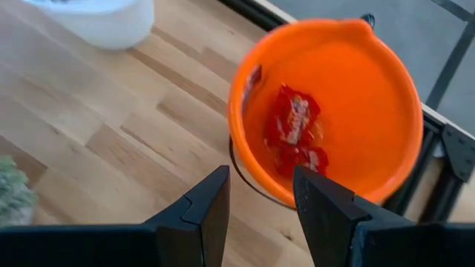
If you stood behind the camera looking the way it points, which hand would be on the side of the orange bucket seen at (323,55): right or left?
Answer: right
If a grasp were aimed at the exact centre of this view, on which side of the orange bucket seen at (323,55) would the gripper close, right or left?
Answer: left
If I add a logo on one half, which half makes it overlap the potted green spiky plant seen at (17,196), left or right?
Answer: left
